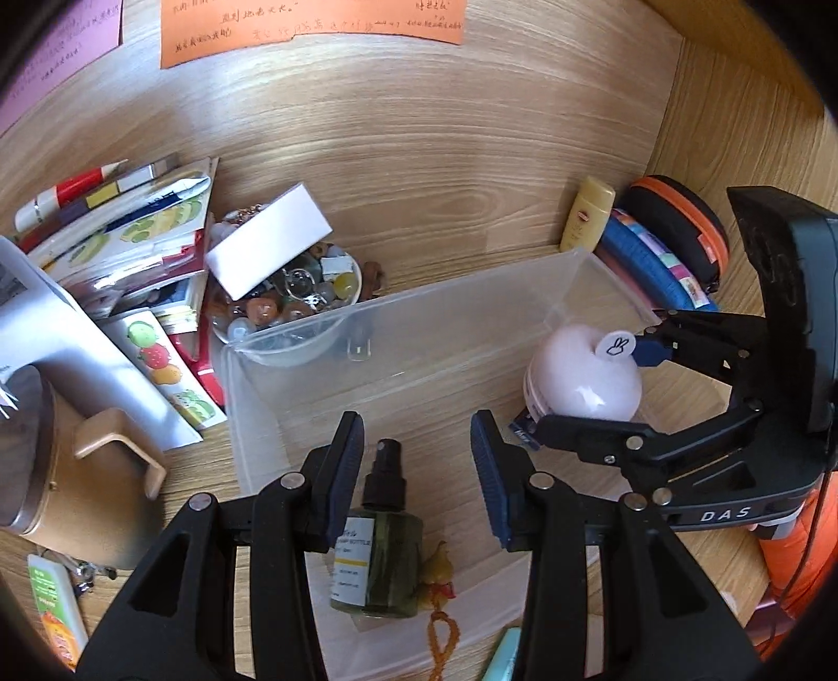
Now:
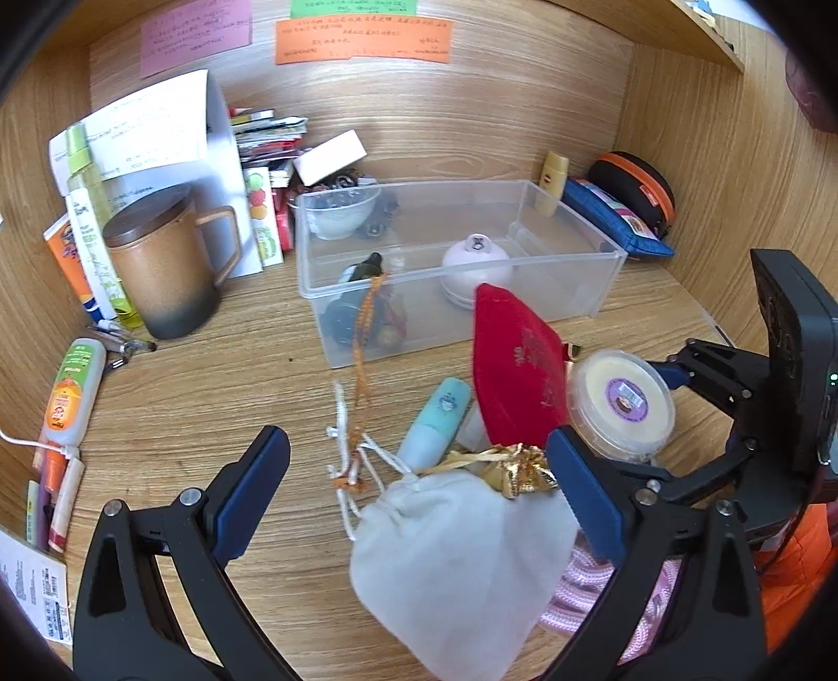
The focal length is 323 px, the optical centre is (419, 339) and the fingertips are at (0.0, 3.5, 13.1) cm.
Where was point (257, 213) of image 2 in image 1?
[166, 376]
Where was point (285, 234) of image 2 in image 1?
[219, 389]
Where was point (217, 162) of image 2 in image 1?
[61, 330]
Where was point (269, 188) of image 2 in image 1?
[169, 339]
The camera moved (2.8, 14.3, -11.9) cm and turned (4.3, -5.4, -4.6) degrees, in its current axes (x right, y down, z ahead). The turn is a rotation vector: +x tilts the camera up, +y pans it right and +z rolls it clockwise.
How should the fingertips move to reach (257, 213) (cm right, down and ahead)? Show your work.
Same point in image 1: (166, 376)
Lens distortion: too large to triangulate
Estimated depth ≈ 26.9 cm
Right of the camera ≈ -15.8 cm
Down from the camera ≈ -12.3 cm
From the fingertips = (right, down, depth) - fingertips = (-15.8, -12.3, 26.9) - (0.0, 3.5, 13.1) = (-15.8, -15.8, 13.8) cm
Between the fingers? no
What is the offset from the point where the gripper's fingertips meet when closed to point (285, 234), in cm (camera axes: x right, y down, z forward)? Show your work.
Same point in image 1: (219, 389)
Lens distortion: too large to triangulate
Estimated depth ≈ 30.2 cm
Right of the camera ≈ -14.0 cm
Down from the camera ≈ -10.8 cm
From the fingertips = (right, down, depth) - fingertips = (-14.0, -10.8, 30.2) - (0.0, 3.5, 13.1) = (-14.0, -14.3, 17.1) cm
Between the fingers? no
